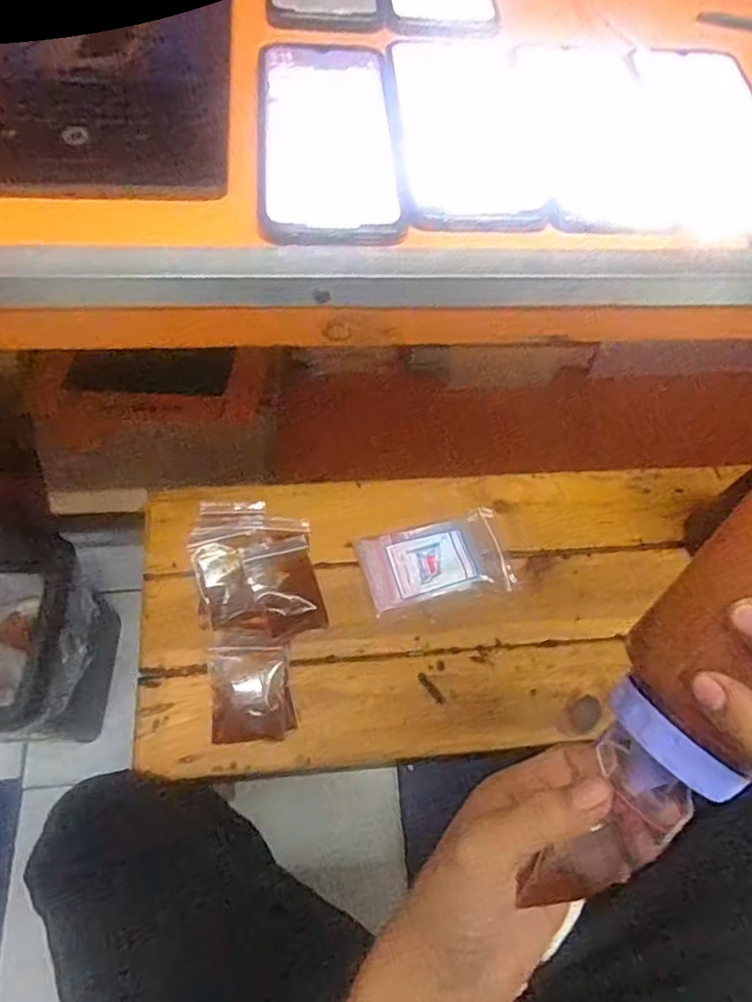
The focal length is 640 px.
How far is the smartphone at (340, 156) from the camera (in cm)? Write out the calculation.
Edges: (332, 47), (331, 241)
True size parallel to the image plane ~ 11.4 cm
Apparent size = sqrt((332 - 331)**2 + (241 - 47)**2) = 194 px
Distance = focal length * true size / apparent size = 640 * 11.4 / 194 = 37.6 cm
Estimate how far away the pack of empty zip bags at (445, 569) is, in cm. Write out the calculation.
Edges: (364, 581), (502, 545)
True size parallel to the image plane ~ 14.8 cm
Apparent size = sqrt((502 - 364)**2 + (581 - 545)**2) = 143 px
Distance = focal length * true size / apparent size = 640 * 14.8 / 143 = 66.2 cm
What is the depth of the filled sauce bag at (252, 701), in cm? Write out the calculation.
Edges: (252, 646), (252, 741)
True size parallel to the image plane ~ 8.9 cm
Apparent size = 741 - 646 = 95 px
Distance = focal length * true size / apparent size = 640 * 8.9 / 95 = 60.0 cm
